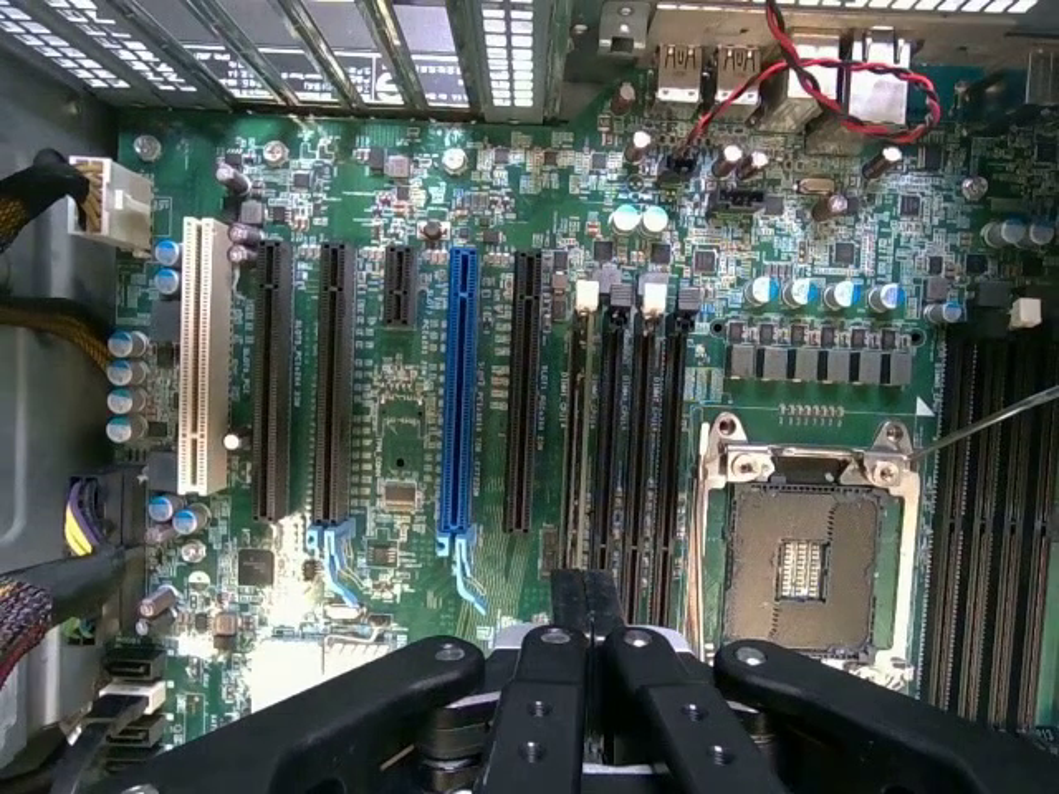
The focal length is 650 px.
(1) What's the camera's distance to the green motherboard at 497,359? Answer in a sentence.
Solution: Measured from the camera, the green motherboard at 497,359 is 21.1 cm away.
